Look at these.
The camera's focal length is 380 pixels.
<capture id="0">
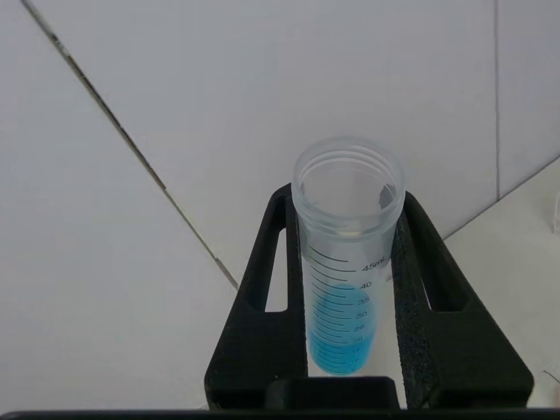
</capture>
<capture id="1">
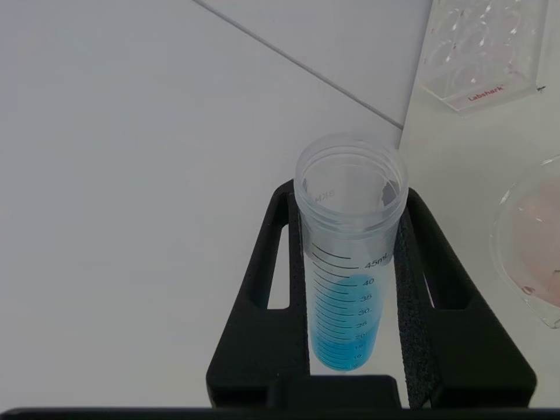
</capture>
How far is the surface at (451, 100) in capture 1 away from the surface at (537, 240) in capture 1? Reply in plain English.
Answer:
Somewhere around 217 millimetres.
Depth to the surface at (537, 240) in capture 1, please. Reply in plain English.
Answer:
Looks like 212 millimetres.
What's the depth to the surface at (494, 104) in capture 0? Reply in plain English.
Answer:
Depth: 450 millimetres.
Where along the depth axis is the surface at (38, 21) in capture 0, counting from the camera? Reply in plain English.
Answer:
It's 250 millimetres away.
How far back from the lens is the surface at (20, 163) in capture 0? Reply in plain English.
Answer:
It's about 285 millimetres away.
